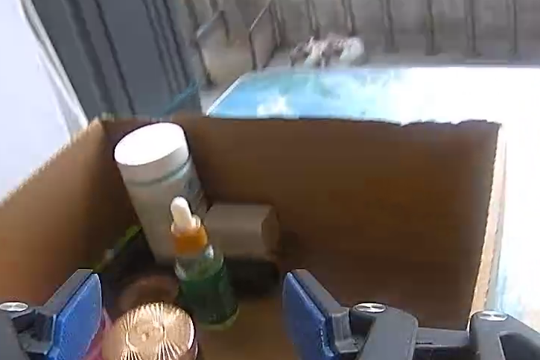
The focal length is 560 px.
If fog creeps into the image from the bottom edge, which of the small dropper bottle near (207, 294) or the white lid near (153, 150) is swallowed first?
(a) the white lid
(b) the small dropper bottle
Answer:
b
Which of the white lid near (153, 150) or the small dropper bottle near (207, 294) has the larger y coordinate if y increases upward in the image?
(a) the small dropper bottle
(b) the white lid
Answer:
b
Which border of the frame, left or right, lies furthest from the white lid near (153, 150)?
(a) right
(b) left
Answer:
a
